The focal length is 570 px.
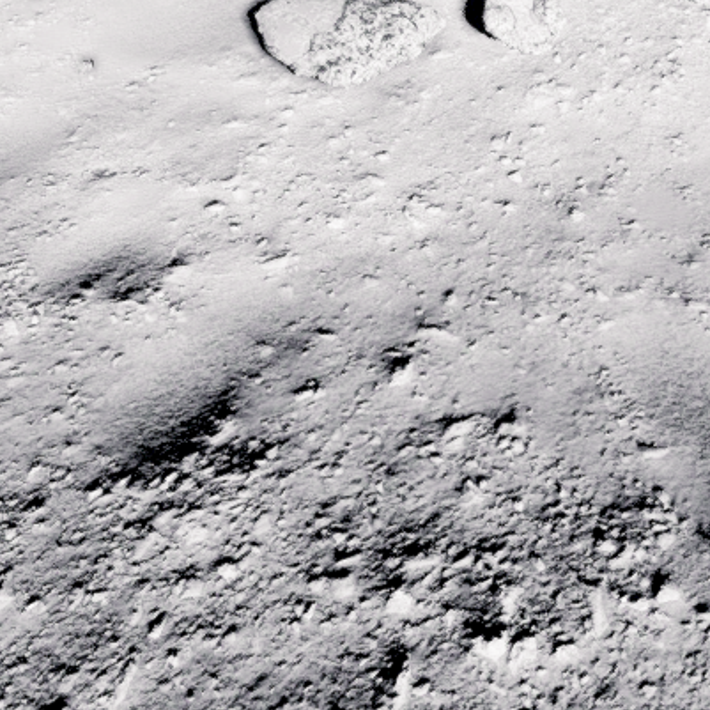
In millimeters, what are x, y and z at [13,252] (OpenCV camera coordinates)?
(-1665, -507, 3088)

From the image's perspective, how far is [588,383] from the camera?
2.10 metres

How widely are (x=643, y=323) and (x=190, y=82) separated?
313 centimetres

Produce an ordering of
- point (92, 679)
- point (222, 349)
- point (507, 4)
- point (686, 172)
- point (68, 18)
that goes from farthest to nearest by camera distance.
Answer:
point (68, 18), point (507, 4), point (686, 172), point (222, 349), point (92, 679)

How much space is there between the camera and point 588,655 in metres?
1.51

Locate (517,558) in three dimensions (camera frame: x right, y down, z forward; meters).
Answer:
(0.52, 0.64, 1.72)

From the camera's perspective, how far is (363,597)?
173cm

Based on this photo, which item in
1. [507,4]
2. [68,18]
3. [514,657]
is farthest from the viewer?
[68,18]

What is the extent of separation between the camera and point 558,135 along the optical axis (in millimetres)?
3108

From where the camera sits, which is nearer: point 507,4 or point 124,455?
point 124,455

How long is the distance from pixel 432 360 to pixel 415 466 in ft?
1.63

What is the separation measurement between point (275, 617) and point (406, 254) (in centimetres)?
172

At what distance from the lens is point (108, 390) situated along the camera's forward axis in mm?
2495

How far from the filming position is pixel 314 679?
5.29 feet

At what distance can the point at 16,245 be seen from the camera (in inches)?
123

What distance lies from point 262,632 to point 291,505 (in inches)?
16.1

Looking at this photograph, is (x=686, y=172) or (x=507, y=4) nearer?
(x=686, y=172)

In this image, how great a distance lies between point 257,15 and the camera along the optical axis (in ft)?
12.1

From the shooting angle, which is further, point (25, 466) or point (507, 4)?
point (507, 4)

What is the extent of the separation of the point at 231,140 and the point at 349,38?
3.09ft

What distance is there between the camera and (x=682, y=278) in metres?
2.39

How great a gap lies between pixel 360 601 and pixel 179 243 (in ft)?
6.65

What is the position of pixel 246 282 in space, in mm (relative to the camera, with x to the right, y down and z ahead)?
(-492, -344, 2808)
